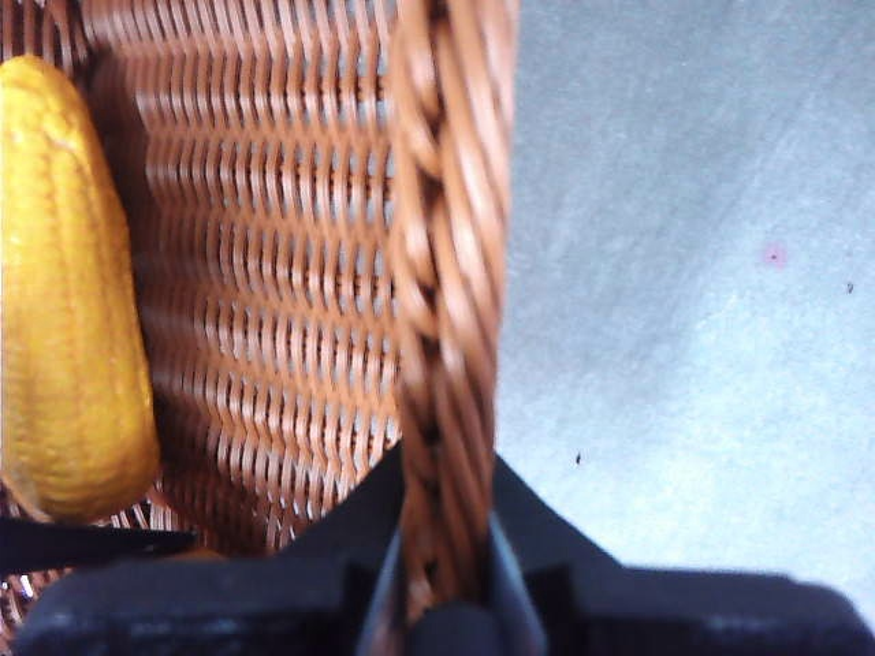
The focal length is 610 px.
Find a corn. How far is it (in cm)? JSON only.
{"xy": [69, 287], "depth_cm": 18.0}
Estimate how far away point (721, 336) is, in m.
0.297
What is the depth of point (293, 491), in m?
0.190
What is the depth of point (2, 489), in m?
0.219
